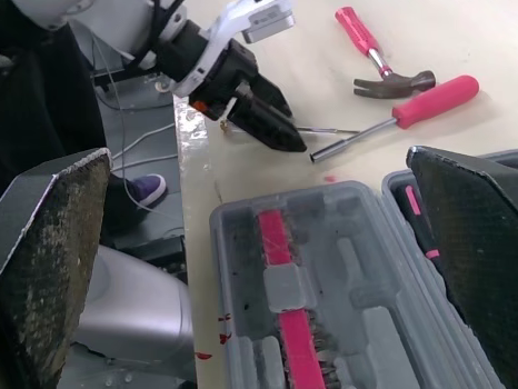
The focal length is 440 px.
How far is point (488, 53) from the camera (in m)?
0.44
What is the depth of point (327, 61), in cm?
47.5
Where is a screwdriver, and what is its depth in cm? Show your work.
Pixel: (448, 96)
Edge pixels: (310, 157), (477, 82)
Size in pixels = √((477 − 310)² + (157 − 82)²) = 183 px
Actual size ≈ 16.3 cm
Distance from the camera = focal length × actual size / size in pixels = 440 × 16.3 / 183 = 39.2 cm
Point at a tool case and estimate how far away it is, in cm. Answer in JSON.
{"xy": [397, 341], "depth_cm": 23.5}
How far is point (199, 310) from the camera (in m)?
0.29
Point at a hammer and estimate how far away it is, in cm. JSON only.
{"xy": [397, 86], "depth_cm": 39.9}
